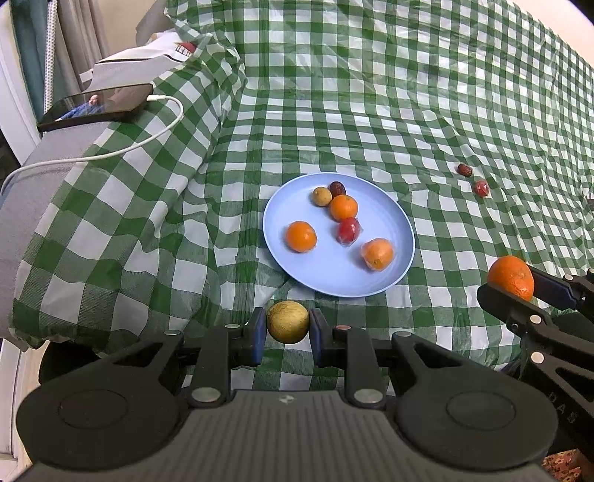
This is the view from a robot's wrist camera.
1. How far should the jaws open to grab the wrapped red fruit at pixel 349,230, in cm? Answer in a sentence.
I'd put it at 3.0 centimeters.
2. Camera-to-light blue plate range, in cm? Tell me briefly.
Roughly 33.1 centimeters.
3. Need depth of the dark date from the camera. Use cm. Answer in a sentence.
That's 38.7 centimeters.
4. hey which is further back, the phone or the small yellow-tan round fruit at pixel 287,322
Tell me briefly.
The phone, by depth.
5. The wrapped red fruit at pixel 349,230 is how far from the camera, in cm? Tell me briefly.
33.9 centimeters or so.
